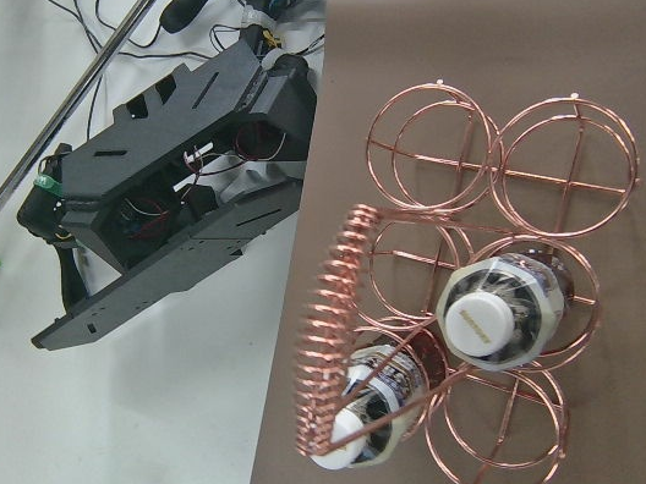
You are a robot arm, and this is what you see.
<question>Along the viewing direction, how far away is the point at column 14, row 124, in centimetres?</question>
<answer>Approximately 87.5 centimetres</answer>
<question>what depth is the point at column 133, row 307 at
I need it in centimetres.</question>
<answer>Approximately 68.5 centimetres</answer>
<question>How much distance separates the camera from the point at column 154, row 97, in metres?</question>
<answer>Approximately 0.614 metres</answer>
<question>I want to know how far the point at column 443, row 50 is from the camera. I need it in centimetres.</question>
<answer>Approximately 49.8 centimetres</answer>
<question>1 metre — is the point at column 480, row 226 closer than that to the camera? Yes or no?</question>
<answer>Yes</answer>
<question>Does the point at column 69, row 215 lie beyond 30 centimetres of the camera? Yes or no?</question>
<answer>Yes</answer>
